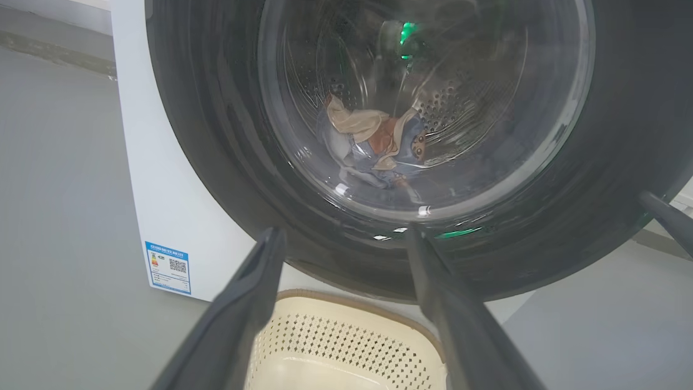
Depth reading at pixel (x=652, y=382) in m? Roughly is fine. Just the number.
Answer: 0.62
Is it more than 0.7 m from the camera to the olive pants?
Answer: no olive pants visible
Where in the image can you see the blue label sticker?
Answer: (x=168, y=267)
